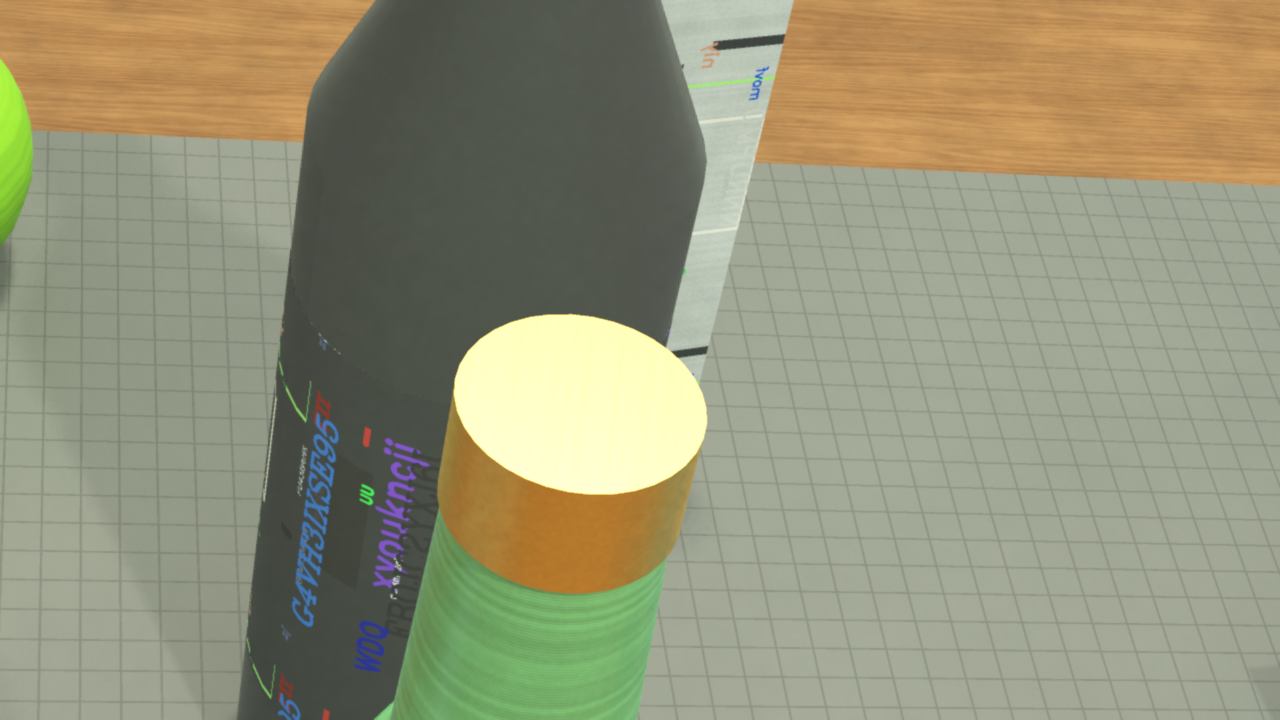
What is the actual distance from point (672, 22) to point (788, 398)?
159 millimetres

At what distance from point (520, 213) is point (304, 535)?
0.340ft

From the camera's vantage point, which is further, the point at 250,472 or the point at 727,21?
the point at 250,472

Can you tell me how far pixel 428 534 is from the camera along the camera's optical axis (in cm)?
59.6

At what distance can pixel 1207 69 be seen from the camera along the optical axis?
2253mm

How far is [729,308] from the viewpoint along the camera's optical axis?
0.833 m

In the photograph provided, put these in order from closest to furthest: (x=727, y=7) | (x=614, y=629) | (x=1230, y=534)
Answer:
1. (x=614, y=629)
2. (x=727, y=7)
3. (x=1230, y=534)

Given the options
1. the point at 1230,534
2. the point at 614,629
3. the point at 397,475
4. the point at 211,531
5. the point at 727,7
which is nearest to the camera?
the point at 614,629

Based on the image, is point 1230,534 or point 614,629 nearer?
point 614,629

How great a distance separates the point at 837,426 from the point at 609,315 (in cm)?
24.8

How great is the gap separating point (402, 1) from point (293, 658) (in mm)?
159

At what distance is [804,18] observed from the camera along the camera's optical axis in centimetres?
221.7

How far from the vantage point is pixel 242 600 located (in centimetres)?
72.8

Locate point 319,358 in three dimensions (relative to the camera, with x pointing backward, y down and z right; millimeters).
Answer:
(-583, 0, -61)

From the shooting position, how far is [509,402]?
35.7cm

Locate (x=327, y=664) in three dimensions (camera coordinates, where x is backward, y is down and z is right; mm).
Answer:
(-631, 63, -65)

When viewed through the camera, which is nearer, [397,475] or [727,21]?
[397,475]

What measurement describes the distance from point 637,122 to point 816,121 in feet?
5.221

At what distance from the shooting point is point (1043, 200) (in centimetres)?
89.0

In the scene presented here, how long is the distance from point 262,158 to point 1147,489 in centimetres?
25.8

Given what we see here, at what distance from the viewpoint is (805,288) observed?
84.4 cm

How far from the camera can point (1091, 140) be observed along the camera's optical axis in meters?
2.167

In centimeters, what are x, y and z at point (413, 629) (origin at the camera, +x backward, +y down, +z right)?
(-38.4, 3.4, -2.8)
